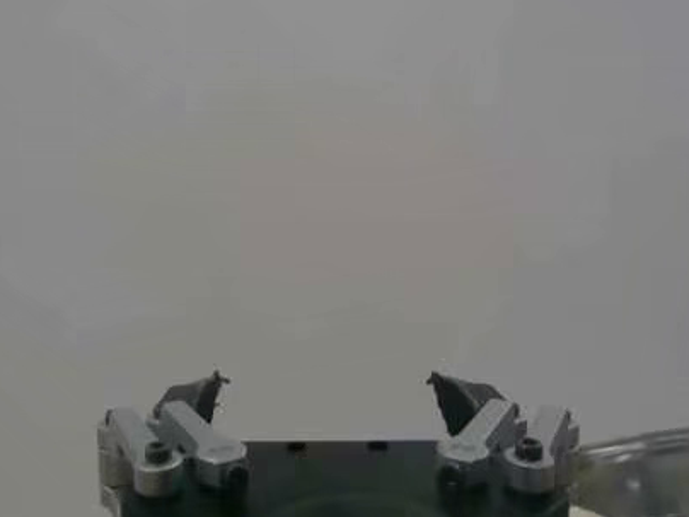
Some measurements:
**Checking: how far is point <46, 331> from point <469, 178>, in centimetres? Format: JSON**
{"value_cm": 57.7}

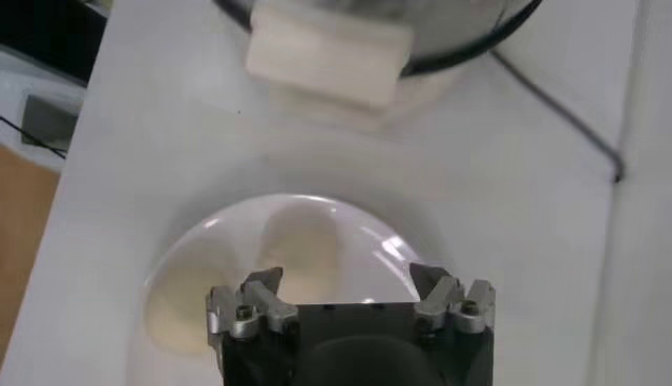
**Checking: how far is point <337, 223> from point <629, 125>, in centimetres? Format: JSON**
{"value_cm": 36.8}

